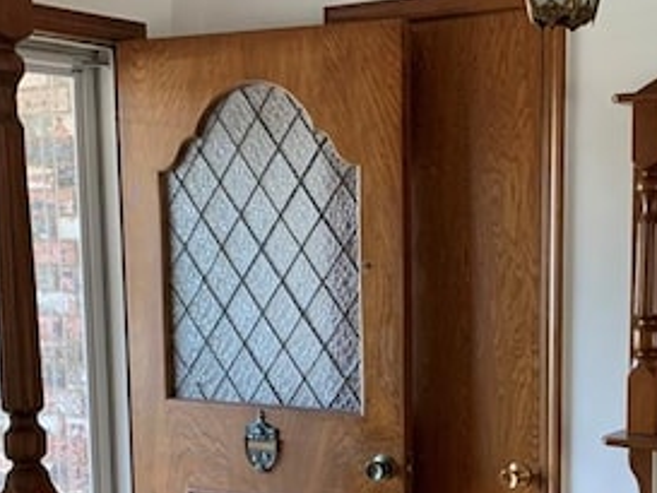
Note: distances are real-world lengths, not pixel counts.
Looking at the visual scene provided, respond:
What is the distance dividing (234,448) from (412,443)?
54 cm

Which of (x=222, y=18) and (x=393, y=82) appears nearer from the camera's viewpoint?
(x=393, y=82)

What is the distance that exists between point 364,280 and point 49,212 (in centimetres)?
106

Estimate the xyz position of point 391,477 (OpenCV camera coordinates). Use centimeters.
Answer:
(16, 59, 282)

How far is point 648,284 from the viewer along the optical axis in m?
2.44

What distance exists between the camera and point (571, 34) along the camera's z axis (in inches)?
104

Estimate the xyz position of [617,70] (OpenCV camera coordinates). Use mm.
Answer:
(667, -408, 2561)

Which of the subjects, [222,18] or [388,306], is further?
[222,18]

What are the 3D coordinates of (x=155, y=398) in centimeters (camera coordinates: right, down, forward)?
(-49, 44, 326)

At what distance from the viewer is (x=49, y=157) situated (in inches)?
134

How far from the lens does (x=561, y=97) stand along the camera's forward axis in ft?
8.71

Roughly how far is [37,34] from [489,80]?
4.07 feet

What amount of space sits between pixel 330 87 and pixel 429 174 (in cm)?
33

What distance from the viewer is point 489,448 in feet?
9.20

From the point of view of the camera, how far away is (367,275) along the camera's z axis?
2.85 meters

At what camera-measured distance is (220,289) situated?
3.14 metres

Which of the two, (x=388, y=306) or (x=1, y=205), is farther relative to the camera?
(x=388, y=306)

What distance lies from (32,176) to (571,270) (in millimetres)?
1663

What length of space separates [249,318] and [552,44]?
3.60 feet

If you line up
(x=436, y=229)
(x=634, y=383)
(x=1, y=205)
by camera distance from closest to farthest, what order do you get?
(x=1, y=205), (x=634, y=383), (x=436, y=229)

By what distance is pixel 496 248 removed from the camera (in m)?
2.79

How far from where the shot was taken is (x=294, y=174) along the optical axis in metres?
3.01

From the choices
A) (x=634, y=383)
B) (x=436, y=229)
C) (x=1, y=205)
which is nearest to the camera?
(x=1, y=205)
